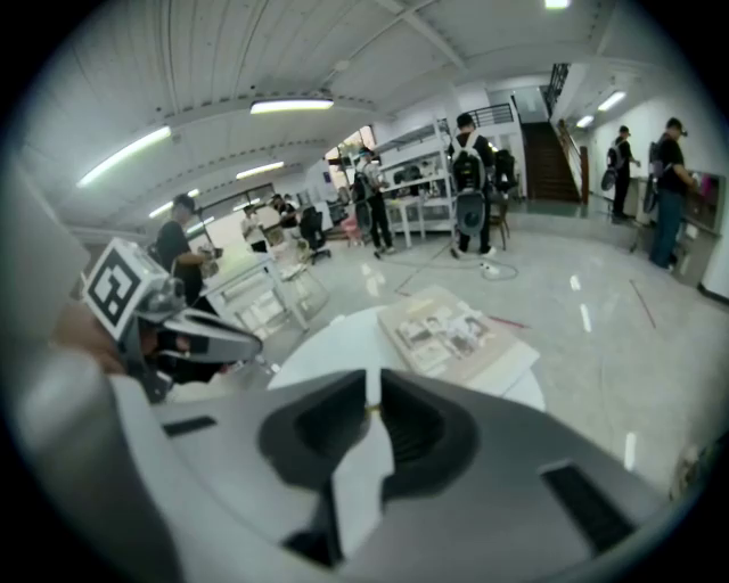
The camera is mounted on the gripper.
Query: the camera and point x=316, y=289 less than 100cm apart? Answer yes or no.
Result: no
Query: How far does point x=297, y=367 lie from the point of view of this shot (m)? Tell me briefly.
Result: The z-distance from the camera to point x=297, y=367 is 0.346m.
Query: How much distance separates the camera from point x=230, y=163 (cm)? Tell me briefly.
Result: The depth of point x=230, y=163 is 255.2cm.
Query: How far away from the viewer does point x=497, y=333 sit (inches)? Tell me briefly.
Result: Relative to the camera, point x=497, y=333 sits at a depth of 9.4in.
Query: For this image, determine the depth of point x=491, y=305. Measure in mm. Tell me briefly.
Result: Seen from the camera, point x=491, y=305 lies at a depth of 1162mm.
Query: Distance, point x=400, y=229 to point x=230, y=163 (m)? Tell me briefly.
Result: The Euclidean distance from point x=400, y=229 to point x=230, y=163 measures 3.931m.
